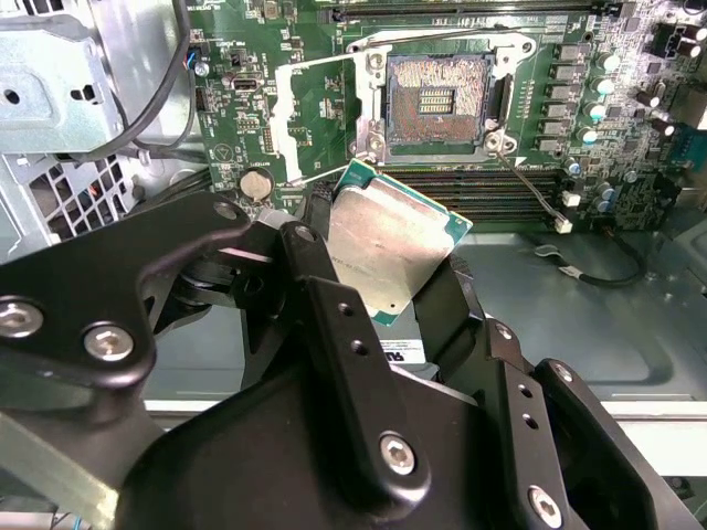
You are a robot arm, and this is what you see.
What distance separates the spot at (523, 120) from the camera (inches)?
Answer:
about 10 inches
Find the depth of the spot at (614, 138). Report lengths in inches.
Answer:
about 11 inches
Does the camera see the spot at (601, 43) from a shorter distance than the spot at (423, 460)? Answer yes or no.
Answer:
no
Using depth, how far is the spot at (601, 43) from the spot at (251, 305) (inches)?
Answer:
about 10 inches
